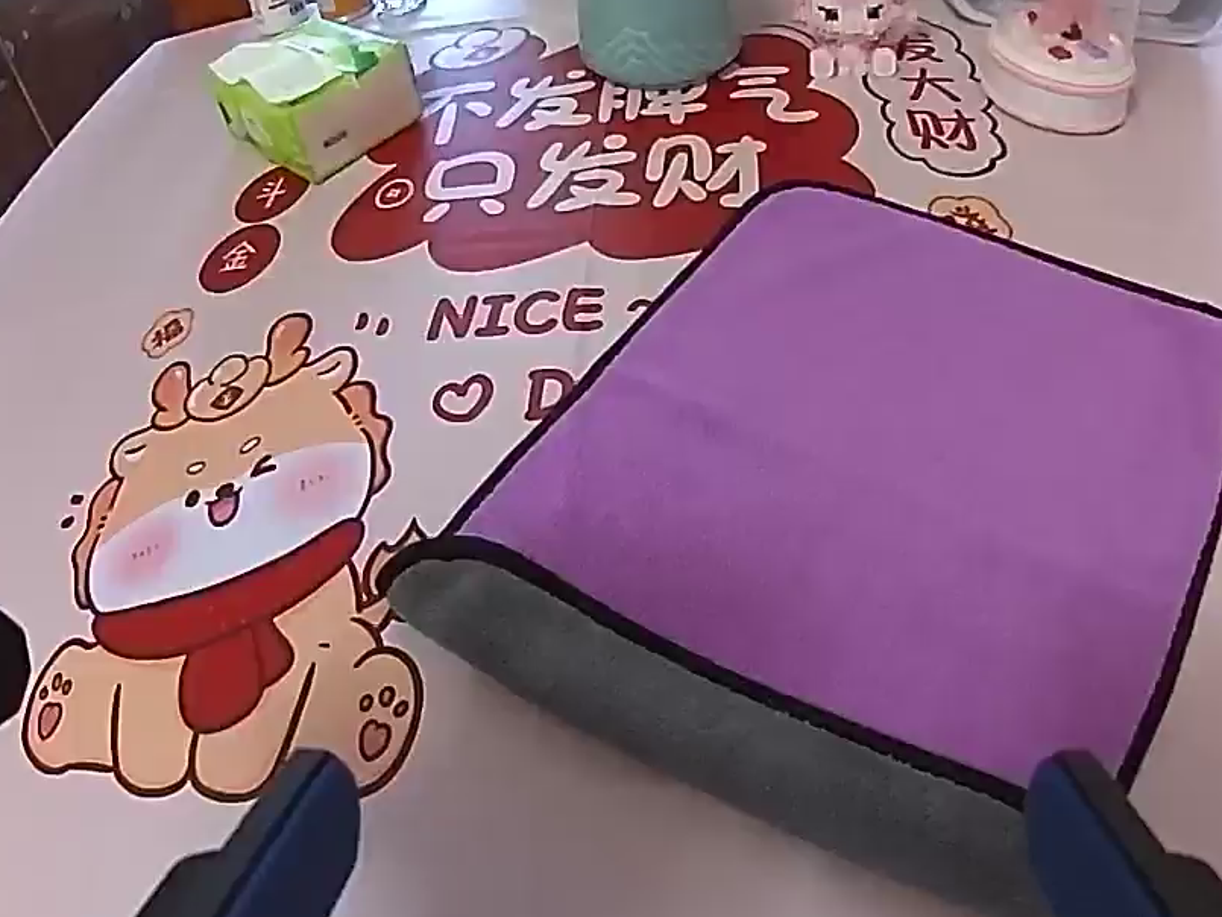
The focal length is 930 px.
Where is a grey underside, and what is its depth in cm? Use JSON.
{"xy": [826, 788], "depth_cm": 30.8}
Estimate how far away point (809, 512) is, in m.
0.38
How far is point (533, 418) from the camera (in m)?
0.43
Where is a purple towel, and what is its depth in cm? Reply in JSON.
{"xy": [869, 529], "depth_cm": 37.7}
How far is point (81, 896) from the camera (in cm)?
30.3
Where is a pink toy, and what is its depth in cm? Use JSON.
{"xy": [852, 0], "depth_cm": 54.9}
